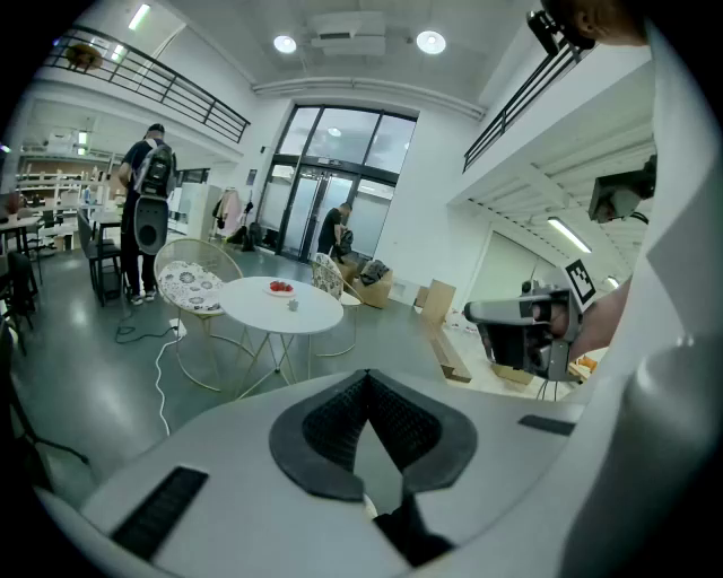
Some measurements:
Could you work out the distance between the surface at (503,182) and the surface at (257,348)? Measure in metres. Just the number.
=> 3.4
Report the point-to-point distance between the surface at (411,200) and the surface at (355,342). Measure in metres. Just the number.
=> 3.1
Let me know the depth of the surface at (401,159). Measure in metres. Just the number.
=> 3.3
In three-dimensional space, how far apart are the surface at (253,178) and the surface at (401,159)? Measure in metres. Just the number.
=> 3.7
How much further away from here is the surface at (411,200) than the surface at (355,342)? Measure in metres. Just the number.
=> 1.6
The surface at (503,182): more than 3 m from the lens or not?
=> No
At what distance from the camera does the surface at (257,348) appear? Measure in metres. Just the number.
=> 1.2
